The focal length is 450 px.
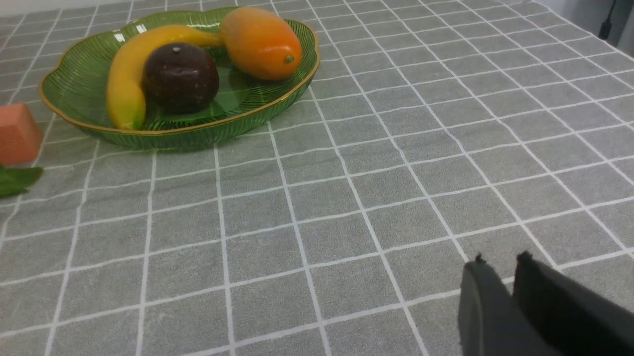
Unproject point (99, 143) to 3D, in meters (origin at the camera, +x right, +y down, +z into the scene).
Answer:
(-0.195, -0.037, 0.389)

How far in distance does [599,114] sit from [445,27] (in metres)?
0.219

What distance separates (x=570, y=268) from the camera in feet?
0.876

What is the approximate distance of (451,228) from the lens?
0.295 m

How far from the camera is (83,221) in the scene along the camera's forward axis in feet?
1.037

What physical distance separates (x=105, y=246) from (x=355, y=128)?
21.3 centimetres

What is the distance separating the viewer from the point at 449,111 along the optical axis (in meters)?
0.402

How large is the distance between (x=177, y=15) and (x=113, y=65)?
0.123m

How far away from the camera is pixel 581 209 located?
11.95 inches

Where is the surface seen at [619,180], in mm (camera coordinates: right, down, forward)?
(209, -4, 322)

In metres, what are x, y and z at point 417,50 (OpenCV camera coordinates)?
(0.101, -0.150, 0.497)

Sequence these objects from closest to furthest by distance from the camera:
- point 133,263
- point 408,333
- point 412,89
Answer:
1. point 408,333
2. point 133,263
3. point 412,89

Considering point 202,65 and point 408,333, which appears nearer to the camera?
point 408,333

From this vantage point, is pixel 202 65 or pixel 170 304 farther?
pixel 202 65

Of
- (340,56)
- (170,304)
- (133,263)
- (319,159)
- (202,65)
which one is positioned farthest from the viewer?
(340,56)

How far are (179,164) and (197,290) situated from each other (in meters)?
0.130

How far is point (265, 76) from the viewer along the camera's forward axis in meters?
0.429

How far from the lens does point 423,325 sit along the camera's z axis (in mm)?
243

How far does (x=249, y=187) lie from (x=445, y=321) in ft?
0.552

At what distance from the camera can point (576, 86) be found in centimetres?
42.3

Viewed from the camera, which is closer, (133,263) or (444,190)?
(133,263)

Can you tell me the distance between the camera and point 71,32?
1.951 ft

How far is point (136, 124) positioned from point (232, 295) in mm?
196
